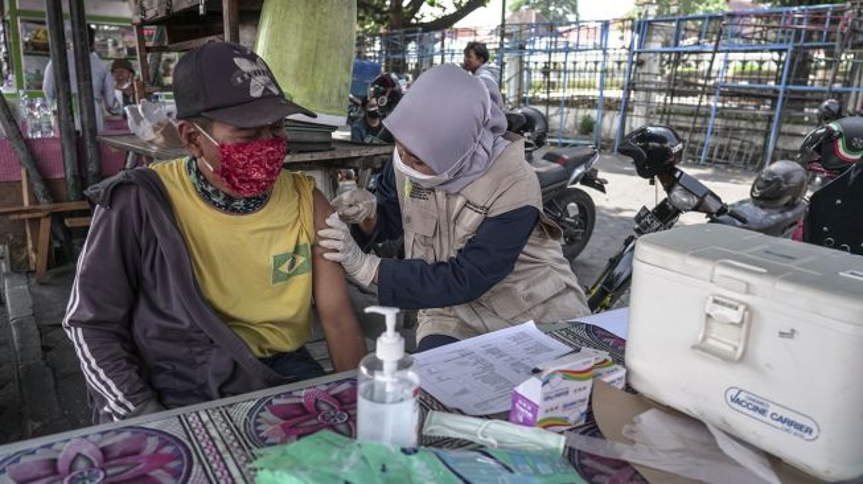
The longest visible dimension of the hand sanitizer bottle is seventeen centimetres.
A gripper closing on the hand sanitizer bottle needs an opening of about seven centimetres.
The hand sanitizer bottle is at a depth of one hundred ten centimetres.
